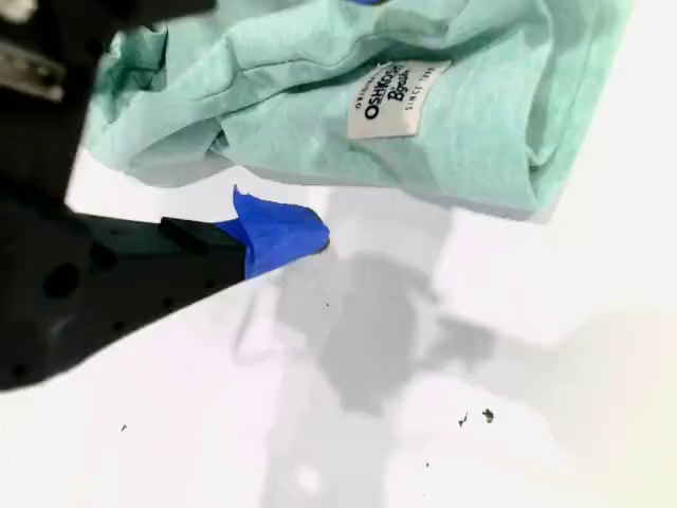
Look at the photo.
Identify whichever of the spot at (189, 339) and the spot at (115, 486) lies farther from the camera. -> spot at (115, 486)
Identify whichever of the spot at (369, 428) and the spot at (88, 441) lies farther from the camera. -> spot at (88, 441)
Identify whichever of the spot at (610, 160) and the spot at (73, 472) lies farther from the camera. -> spot at (73, 472)
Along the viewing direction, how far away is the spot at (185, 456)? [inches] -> 6.8
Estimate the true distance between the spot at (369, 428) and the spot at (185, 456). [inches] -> 3.9
